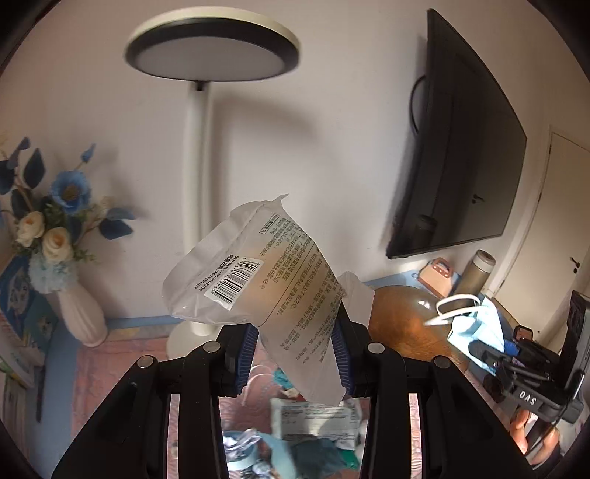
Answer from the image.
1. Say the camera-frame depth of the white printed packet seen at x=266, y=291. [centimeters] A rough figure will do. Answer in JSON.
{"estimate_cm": 10}
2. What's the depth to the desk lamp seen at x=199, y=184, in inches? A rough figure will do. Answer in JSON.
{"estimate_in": 11}
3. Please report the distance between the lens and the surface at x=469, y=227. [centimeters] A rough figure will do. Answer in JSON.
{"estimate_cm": 55}
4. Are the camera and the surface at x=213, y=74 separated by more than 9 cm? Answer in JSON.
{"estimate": true}
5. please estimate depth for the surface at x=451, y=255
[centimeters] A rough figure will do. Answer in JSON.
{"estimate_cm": 79}
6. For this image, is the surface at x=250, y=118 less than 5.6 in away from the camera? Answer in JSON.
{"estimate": false}
